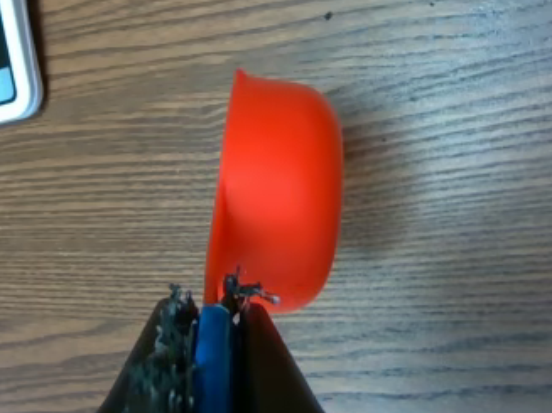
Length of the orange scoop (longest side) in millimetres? 51 mm
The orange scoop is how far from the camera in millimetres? 121 mm
